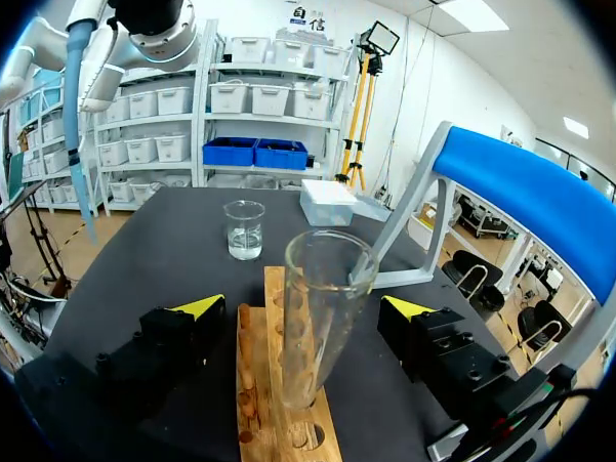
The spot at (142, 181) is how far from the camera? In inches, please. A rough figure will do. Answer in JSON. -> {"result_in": 63}
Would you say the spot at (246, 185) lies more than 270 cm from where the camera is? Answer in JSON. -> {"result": false}
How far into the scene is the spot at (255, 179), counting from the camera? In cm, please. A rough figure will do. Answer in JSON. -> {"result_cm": 201}
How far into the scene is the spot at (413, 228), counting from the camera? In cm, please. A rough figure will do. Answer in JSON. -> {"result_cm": 207}
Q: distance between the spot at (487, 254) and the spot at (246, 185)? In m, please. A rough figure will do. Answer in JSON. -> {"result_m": 2.92}
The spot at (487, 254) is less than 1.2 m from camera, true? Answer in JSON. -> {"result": false}
